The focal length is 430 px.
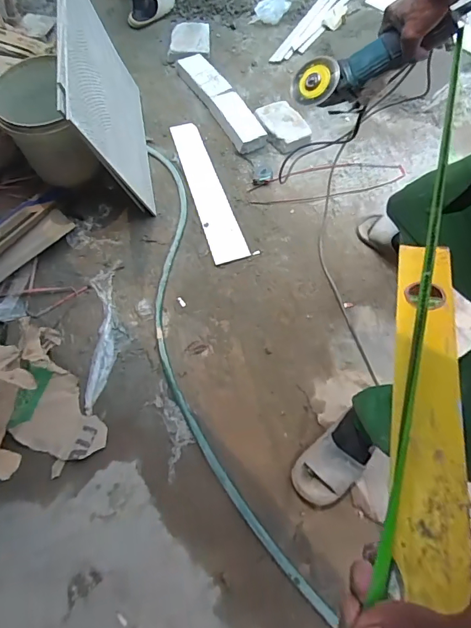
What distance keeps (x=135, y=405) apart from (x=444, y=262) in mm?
1007

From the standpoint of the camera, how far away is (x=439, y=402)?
36.6 centimetres

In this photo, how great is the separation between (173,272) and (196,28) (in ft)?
3.884

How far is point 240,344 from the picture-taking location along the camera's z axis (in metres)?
1.351

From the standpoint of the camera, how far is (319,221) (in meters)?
1.497

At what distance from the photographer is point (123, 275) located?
4.572ft

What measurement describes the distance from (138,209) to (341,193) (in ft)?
2.430

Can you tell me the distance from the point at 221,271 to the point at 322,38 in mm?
1328

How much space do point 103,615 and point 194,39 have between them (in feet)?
6.278

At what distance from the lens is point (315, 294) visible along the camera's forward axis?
4.676 feet

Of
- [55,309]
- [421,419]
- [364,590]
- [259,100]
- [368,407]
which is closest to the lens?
[364,590]

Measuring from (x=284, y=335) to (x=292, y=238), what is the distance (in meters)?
0.332

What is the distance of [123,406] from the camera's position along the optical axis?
4.202 feet

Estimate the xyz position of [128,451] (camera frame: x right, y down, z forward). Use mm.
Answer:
(-283, 329, 1252)

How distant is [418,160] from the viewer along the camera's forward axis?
1.634m

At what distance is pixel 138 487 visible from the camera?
1.235m

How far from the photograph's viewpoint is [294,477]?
4.057ft

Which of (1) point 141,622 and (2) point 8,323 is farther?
(2) point 8,323

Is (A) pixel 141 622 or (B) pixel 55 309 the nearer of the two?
(A) pixel 141 622

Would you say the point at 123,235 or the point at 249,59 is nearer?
the point at 123,235

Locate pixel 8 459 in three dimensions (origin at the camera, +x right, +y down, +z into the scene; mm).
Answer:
(-490, 289, 1016)

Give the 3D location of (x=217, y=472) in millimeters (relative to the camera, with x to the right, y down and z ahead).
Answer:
(-51, 365, 1233)

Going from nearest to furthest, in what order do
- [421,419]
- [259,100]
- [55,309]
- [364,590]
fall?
1. [364,590]
2. [421,419]
3. [55,309]
4. [259,100]
